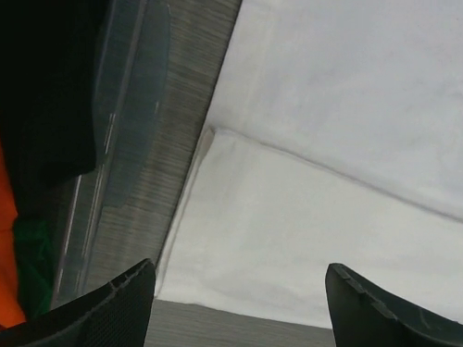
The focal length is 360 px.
The along-axis distance from the fingertips to the white cloth at [262, 225] works out to 4.0 inches.
The white cloth at [262, 225] lies to the gripper's right.
